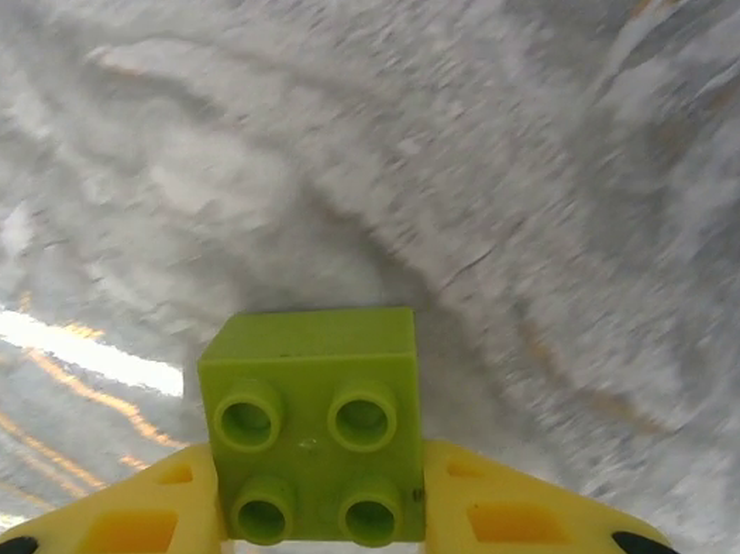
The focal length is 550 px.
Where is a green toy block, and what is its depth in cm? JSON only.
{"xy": [309, 392], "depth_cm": 7.8}
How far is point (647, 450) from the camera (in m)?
0.101
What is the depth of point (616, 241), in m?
0.091
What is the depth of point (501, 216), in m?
0.091
